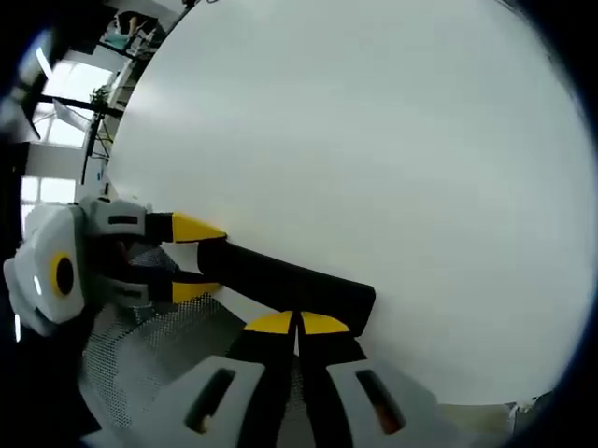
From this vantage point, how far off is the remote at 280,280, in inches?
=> around 5.7in
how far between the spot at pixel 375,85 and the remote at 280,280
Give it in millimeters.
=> around 174mm
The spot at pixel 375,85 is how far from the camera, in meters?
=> around 0.122m
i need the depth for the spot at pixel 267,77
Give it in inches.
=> around 6.4in
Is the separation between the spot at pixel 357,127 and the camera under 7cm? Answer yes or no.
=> no
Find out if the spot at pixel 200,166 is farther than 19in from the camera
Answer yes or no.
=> no
